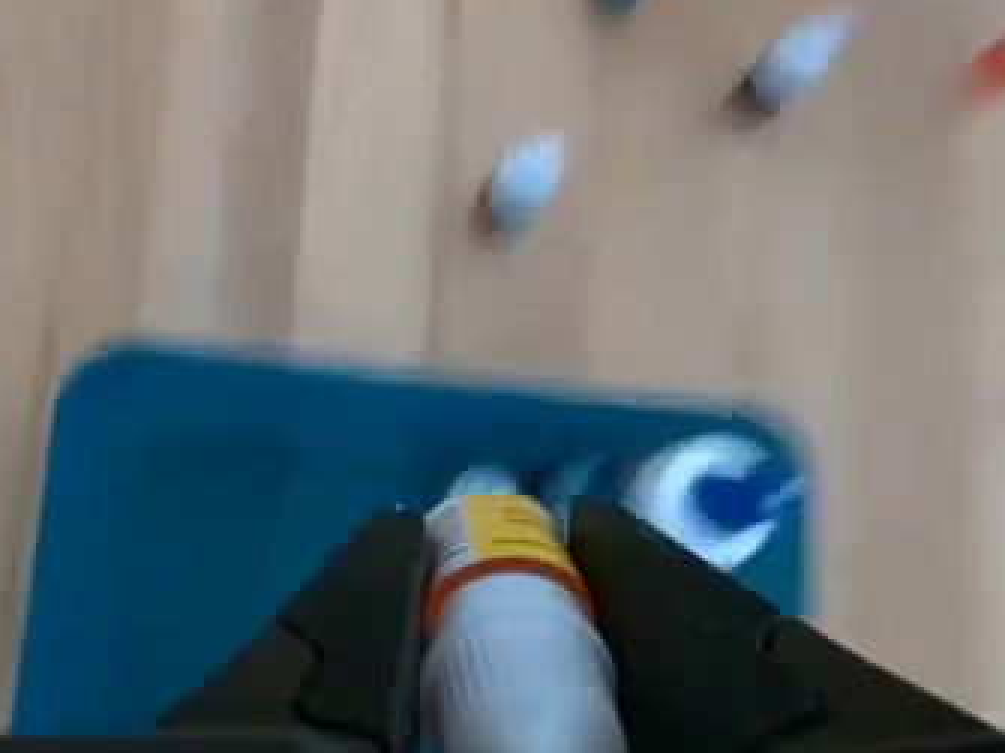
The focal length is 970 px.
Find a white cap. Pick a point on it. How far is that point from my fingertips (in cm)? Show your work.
Where the fingertips would meet: at (495, 534), depth ≈ 10.9 cm
White cap: at (520, 673), depth ≈ 7.6 cm
Forward = object depth - fingertip depth = 7.6 - 10.9 = -3.3 cm
Right of the fingertips ≈ -0.1 cm
Down from the fingertips ≈ 0.5 cm
Straight-line distance = sqrt(forward^2 + right^2 + down^2) = sqrt((-3.3)^2 + (-0.1)^2 + 0.5^2) = 3.3 cm
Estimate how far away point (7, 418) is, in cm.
27.7
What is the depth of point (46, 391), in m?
0.280
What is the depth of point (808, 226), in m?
0.335
